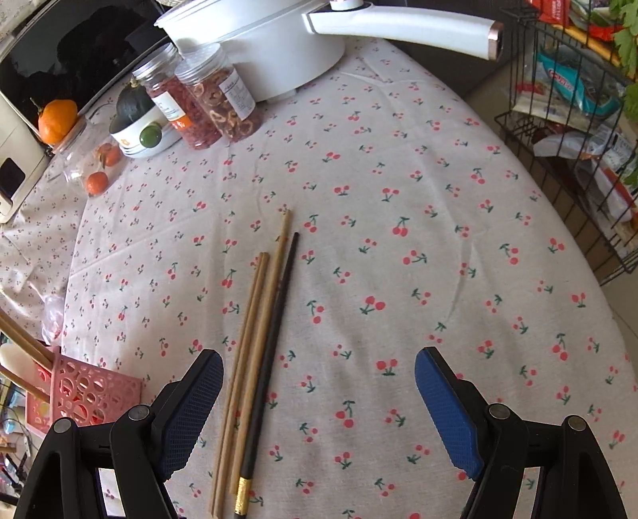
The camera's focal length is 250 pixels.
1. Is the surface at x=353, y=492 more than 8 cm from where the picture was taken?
yep
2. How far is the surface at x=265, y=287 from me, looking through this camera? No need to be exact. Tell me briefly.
In this image, the depth of the surface at x=265, y=287 is roughly 24 cm.
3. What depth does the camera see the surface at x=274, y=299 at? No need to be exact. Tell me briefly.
The camera is separated from the surface at x=274, y=299 by 23 cm.
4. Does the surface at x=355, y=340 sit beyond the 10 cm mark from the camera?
yep
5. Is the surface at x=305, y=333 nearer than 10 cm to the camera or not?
nope
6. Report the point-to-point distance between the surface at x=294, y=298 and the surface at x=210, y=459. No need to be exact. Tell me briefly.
The estimated distance from the surface at x=210, y=459 to the surface at x=294, y=298 is 15 cm.
